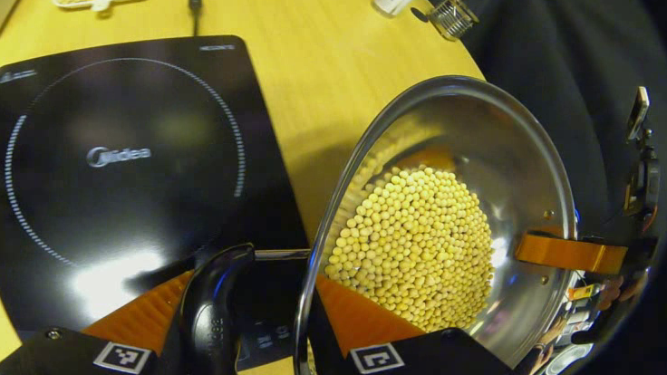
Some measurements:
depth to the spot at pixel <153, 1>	17.0 centimetres
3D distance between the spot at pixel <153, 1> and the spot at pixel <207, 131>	16.4 centimetres
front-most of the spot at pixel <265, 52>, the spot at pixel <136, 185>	The spot at pixel <136, 185>
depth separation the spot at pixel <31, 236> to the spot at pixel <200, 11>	9.1 centimetres
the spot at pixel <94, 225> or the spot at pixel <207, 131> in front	The spot at pixel <94, 225>
